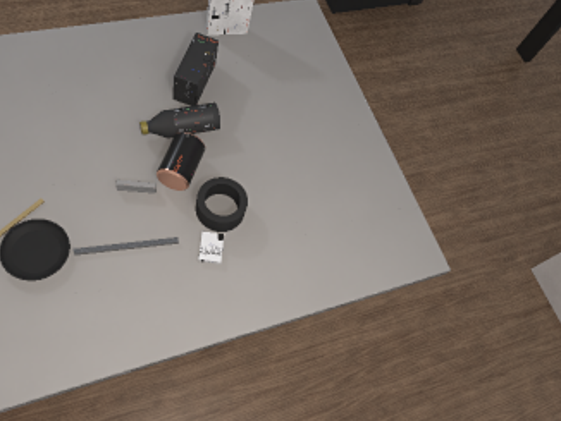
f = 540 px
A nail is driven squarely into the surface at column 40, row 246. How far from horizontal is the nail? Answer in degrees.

90 degrees

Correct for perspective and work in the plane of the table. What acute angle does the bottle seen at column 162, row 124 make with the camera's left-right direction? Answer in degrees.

19 degrees

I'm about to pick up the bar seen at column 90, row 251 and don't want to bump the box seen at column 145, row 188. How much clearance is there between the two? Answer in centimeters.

11.1 cm

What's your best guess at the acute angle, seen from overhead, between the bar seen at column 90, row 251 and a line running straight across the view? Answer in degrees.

12 degrees

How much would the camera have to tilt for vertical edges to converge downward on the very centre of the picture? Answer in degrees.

29 degrees

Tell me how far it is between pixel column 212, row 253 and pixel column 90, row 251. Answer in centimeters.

24.4 cm

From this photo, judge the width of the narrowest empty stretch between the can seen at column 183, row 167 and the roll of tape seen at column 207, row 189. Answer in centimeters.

2.5 cm

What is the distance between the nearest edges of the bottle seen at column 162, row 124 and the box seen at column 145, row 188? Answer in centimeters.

11.8 cm

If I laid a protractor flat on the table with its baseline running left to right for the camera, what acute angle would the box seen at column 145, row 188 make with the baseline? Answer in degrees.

1 degree

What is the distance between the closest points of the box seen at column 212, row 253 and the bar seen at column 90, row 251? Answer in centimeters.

4.6 cm

